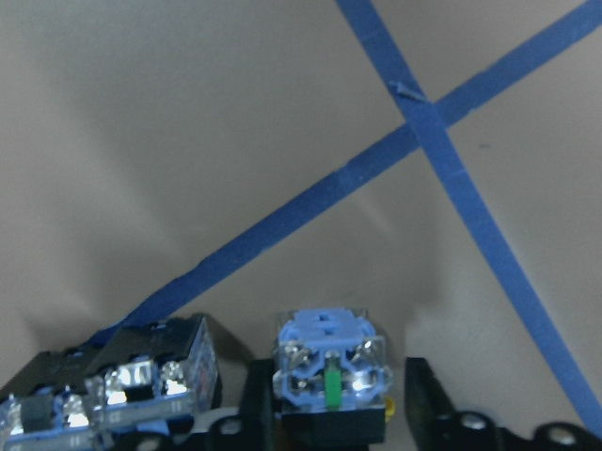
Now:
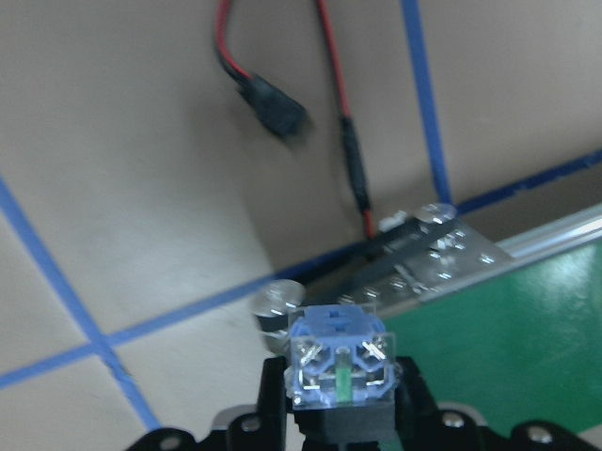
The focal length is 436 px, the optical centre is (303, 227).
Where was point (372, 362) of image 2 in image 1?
moved
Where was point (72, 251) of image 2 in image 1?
out of view
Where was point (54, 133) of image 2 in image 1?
out of view
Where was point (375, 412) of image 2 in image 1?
moved
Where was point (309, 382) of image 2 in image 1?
moved
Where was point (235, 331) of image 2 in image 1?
out of view
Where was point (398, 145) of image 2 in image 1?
out of view
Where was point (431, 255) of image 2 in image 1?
out of view
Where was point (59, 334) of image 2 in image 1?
out of view
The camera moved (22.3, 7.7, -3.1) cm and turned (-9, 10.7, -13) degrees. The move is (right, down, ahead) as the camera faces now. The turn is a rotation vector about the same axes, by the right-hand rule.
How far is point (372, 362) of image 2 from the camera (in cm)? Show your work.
Match in image 1: it moved, so can't triangulate
Depth ≈ 13.7 cm
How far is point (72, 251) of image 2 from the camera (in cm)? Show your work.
Match in image 1: out of view, so can't triangulate
Depth ≈ 25.3 cm
